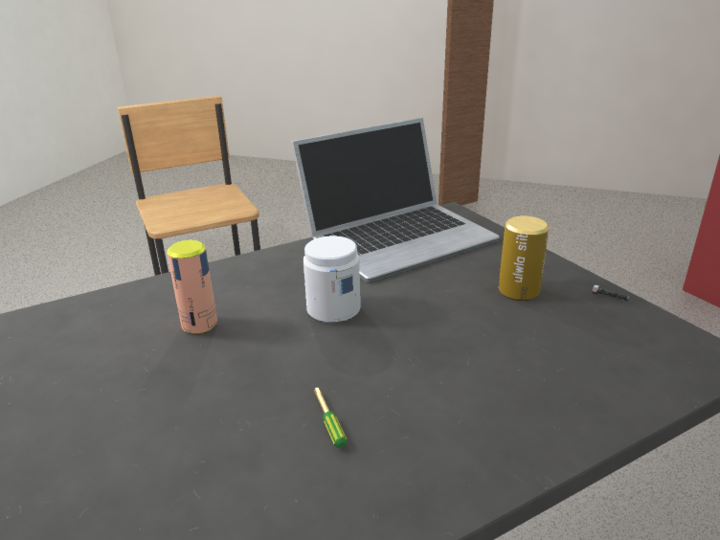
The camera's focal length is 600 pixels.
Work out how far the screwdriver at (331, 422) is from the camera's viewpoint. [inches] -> I'd say 27.3 inches.
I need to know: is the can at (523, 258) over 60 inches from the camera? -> nope
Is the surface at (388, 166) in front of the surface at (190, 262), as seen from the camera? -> nope
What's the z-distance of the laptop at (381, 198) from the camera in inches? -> About 48.1 inches from the camera.
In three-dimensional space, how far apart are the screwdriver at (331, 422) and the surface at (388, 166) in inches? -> It's about 26.1 inches.
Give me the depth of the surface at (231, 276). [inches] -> I'd estimate 41.2 inches.
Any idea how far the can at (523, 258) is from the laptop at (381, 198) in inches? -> Straight line: 15.4 inches.
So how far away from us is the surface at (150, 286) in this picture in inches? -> Its depth is about 40.1 inches.
